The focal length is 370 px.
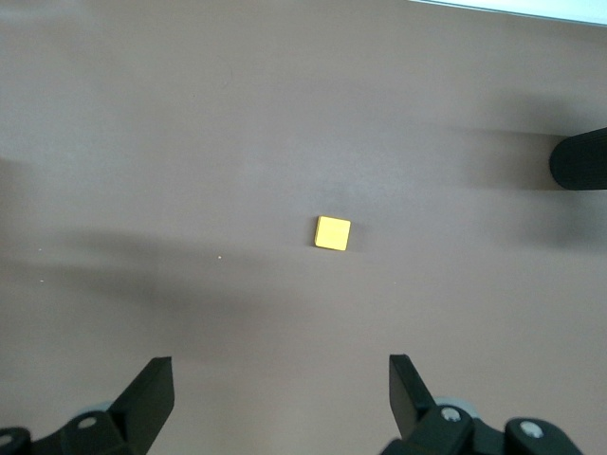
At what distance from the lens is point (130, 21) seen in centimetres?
61.4

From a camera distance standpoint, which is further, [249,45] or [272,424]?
[272,424]

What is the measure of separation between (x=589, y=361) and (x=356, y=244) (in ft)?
1.586

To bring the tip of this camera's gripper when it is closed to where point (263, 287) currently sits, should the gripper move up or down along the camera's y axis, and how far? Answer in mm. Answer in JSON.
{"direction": "down", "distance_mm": 44}

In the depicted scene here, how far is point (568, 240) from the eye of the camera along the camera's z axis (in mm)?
652

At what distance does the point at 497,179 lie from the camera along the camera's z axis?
0.643 m

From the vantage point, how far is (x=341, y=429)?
2.186 ft

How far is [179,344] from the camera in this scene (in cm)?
65.0

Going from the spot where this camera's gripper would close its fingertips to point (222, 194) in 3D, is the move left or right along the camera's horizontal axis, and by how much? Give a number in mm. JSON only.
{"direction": "left", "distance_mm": 134}

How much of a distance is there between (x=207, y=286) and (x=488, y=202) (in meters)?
0.518

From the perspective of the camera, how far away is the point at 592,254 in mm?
654

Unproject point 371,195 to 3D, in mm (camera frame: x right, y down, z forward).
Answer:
(114, -58, 641)

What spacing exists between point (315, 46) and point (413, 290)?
17.98 inches

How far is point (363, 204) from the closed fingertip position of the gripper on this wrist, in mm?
501

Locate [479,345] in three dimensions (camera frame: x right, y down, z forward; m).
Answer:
(0.315, 0.211, 0.661)

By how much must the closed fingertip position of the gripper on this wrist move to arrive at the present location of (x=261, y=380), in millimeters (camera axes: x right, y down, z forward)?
(-69, 213, 494)

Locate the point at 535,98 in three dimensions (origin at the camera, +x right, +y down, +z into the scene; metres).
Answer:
(0.401, -0.229, 0.635)

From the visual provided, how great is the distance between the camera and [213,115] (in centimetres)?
62.7

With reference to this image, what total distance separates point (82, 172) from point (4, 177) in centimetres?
13.5

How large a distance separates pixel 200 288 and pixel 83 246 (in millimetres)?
216

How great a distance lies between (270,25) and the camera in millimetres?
619

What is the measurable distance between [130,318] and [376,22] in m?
0.670

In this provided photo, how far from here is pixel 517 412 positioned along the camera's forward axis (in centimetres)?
67.0
